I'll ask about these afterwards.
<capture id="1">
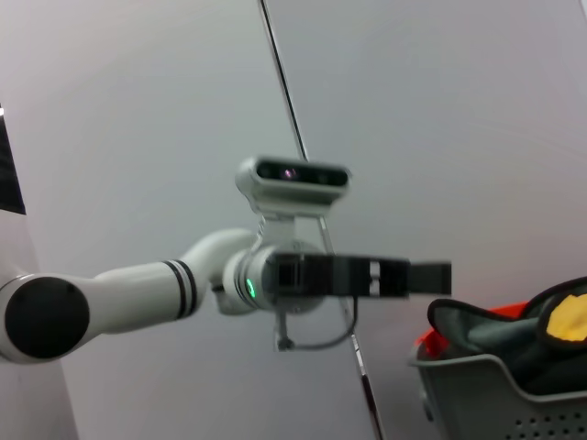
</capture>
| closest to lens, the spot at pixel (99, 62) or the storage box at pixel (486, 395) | the storage box at pixel (486, 395) |
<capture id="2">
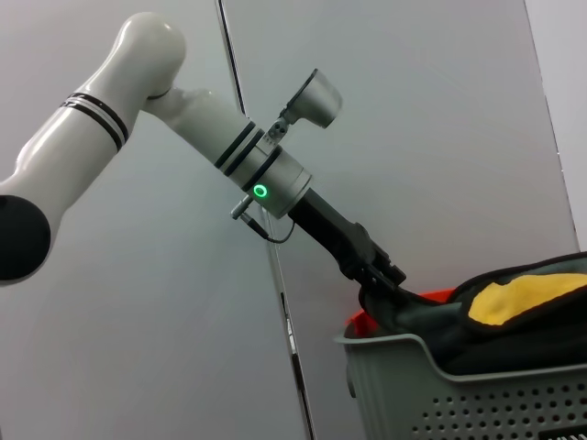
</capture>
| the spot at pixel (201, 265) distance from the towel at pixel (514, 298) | 383 millimeters |
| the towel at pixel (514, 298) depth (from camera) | 465 millimeters |
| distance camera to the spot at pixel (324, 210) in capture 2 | 563 millimeters |
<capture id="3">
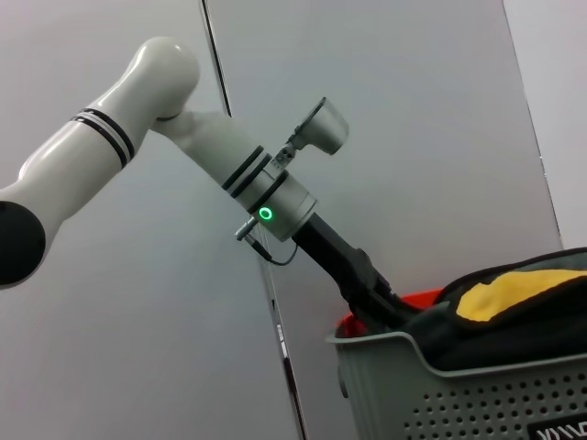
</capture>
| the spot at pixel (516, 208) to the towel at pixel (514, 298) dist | 325 millimeters |
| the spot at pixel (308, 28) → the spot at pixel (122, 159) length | 372 millimeters |
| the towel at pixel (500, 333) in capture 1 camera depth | 486 millimeters |
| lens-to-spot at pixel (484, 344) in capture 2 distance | 430 millimeters |
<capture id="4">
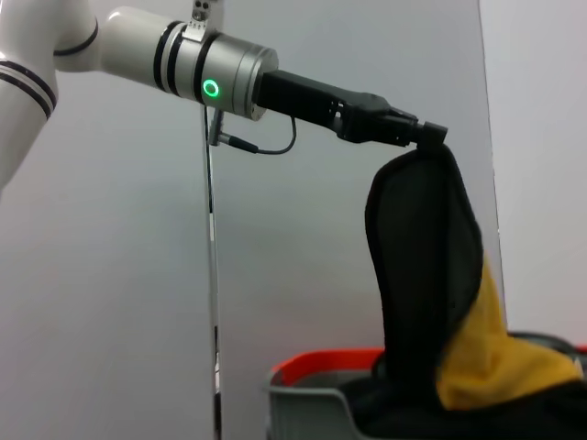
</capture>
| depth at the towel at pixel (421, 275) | 460 millimeters |
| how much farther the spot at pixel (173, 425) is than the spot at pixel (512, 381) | 249 millimeters |
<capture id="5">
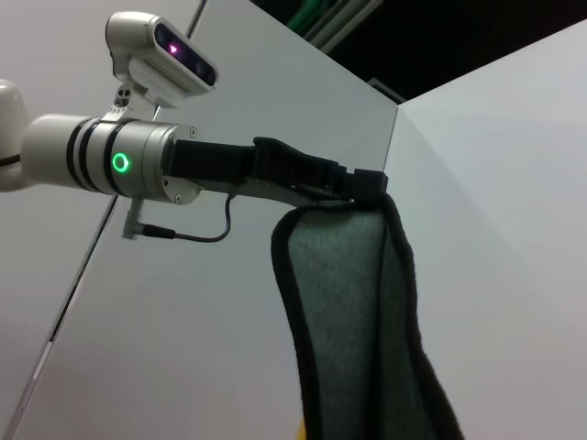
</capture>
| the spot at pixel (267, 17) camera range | 931 millimeters |
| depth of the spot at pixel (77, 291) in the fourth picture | 678 millimeters |
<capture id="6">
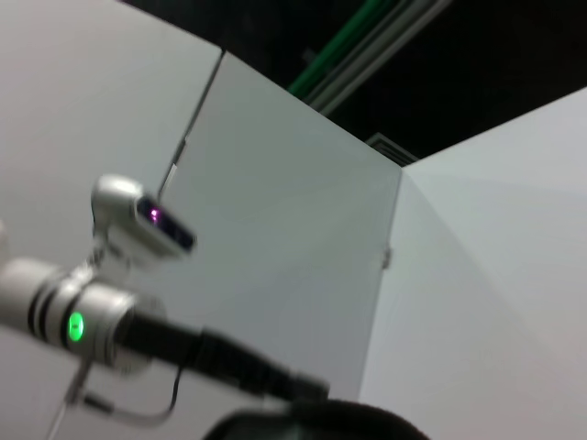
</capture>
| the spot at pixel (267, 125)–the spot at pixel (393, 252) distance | 311 millimeters |
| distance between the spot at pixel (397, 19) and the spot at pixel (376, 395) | 1813 millimeters |
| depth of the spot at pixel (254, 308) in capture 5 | 804 millimeters |
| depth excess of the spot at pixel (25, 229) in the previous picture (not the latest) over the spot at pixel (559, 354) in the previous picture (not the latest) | 95 millimeters |
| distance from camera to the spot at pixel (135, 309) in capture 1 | 456 millimeters |
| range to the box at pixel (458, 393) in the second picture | 427 millimeters |
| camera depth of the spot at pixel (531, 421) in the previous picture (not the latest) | 582 millimeters |
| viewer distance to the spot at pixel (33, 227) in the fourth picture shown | 681 millimeters |
